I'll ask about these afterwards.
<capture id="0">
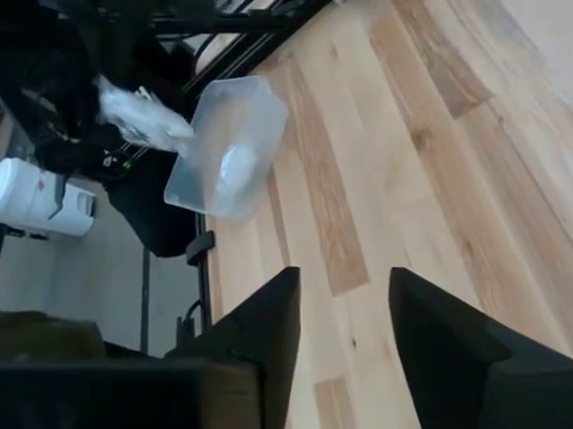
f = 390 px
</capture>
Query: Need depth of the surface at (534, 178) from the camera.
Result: 298 mm
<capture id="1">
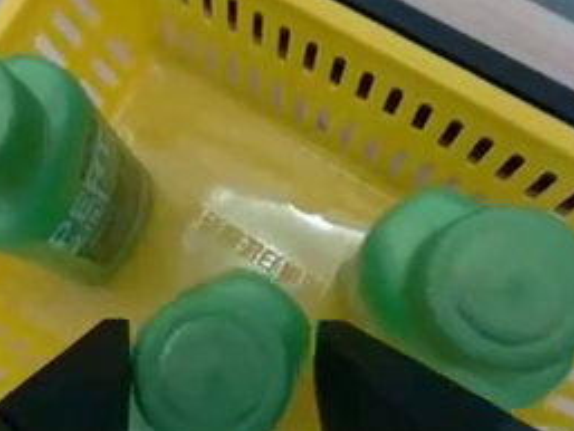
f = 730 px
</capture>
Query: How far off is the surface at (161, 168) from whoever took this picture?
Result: 203 mm
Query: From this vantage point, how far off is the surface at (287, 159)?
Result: 203 mm
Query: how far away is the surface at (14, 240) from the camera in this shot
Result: 126 mm
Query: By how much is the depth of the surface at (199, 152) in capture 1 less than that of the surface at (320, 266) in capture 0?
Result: 211 mm
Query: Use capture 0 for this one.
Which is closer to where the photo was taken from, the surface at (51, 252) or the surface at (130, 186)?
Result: The surface at (130, 186)
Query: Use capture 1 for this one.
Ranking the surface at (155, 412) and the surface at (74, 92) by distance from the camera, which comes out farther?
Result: The surface at (74, 92)
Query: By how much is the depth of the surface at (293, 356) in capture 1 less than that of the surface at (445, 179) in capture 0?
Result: 246 mm
